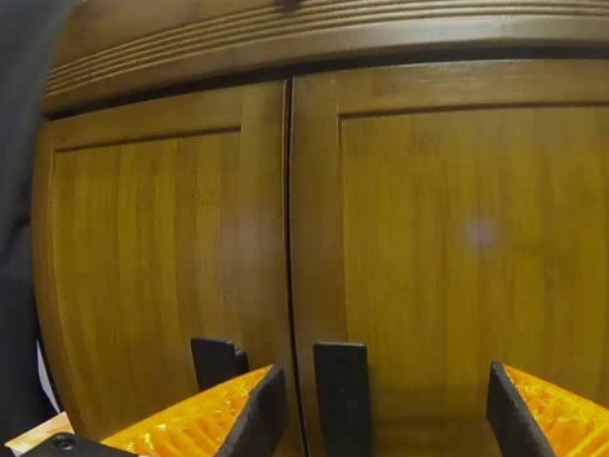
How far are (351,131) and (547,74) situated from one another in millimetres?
128

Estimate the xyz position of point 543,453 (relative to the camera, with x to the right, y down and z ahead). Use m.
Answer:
(0.056, 0.068, 0.079)

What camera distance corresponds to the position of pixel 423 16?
0.225 meters

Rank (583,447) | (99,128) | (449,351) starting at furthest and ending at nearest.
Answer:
(99,128) → (449,351) → (583,447)

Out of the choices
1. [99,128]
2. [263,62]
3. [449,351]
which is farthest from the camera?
[99,128]

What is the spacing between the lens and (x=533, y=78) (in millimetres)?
202

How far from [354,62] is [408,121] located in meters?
0.061

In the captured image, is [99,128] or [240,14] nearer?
[240,14]

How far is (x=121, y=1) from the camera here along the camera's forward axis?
1.029 feet

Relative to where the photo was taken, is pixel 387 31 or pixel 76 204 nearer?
pixel 387 31

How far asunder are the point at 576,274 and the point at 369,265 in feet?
0.401

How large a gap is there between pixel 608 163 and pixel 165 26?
13.50 inches

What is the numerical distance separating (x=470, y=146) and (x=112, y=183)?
0.863 ft

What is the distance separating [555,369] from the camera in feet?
0.669

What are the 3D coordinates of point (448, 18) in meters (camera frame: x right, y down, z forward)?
(0.085, -0.150, 0.219)

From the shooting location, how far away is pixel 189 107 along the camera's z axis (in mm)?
280

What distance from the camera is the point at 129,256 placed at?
0.980 ft

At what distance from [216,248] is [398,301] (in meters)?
0.124

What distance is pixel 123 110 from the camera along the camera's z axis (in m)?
0.301

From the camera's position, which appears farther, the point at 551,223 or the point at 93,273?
the point at 93,273

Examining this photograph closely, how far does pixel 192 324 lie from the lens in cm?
28.1

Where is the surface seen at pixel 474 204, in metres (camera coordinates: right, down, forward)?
(0.095, -0.015, 0.219)

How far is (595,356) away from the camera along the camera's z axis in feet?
0.639
